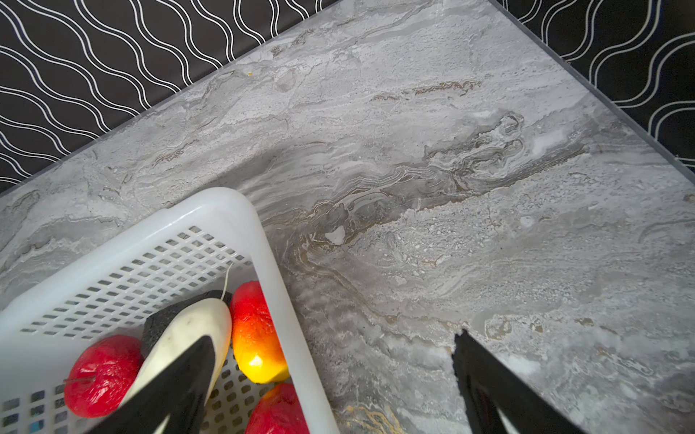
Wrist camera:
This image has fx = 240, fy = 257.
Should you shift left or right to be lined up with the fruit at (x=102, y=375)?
left
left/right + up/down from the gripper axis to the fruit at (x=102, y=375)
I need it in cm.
left: 18.6 cm, down: 11.4 cm
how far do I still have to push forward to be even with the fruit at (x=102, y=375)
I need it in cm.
roughly 5.9 cm
